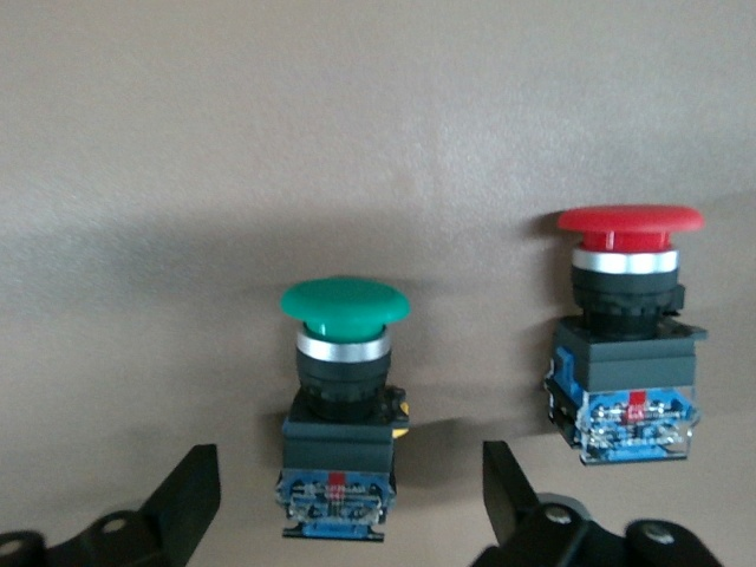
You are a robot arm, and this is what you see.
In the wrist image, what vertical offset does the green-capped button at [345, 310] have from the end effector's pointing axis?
Up: 0.056 m
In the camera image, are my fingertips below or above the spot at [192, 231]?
Below
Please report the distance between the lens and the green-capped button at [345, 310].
0.129 m
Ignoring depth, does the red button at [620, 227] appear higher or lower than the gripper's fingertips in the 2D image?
Higher
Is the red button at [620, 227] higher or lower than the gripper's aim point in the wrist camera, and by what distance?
Up: 0.080 m
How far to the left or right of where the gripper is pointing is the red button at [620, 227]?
Right: 0.077 m
